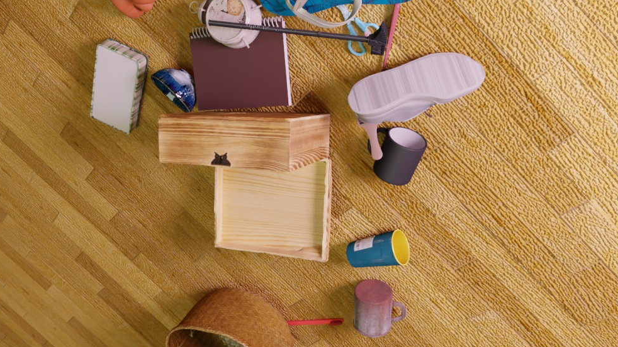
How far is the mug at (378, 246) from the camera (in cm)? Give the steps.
Edge pixels: (346, 251), (409, 247)
Actual span parallel to the image plane ≈ 13.9 cm
Span in pixels = √((409 − 346)² + (251 − 247)²) = 63 px
Focal length ≈ 580 px
Depth = focal length × actual span / span in pixels = 580 × 13.9 / 63 = 128.0 cm
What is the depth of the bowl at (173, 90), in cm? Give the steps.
Edge pixels: (155, 72), (193, 108)
Actual span parallel to the image plane ≈ 11.3 cm
Span in pixels = √((193 − 155)² + (108 − 72)²) = 52 px
Depth = focal length × actual span / span in pixels = 580 × 11.3 / 52 = 126.0 cm
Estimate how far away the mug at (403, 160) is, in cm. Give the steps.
Edge pixels: (399, 127), (399, 185)
Actual span parallel to the image plane ≈ 11.6 cm
Span in pixels = 185 − 127 = 58 px
Depth = focal length × actual span / span in pixels = 580 × 11.6 / 58 = 116.0 cm
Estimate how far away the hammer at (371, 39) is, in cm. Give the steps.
Edge pixels: (208, 25), (386, 27)
Actual span parallel to the image plane ≈ 32.0 cm
Span in pixels = √((386 − 208)² + (27 − 25)²) = 178 px
Depth = focal length × actual span / span in pixels = 580 × 32.0 / 178 = 104.3 cm
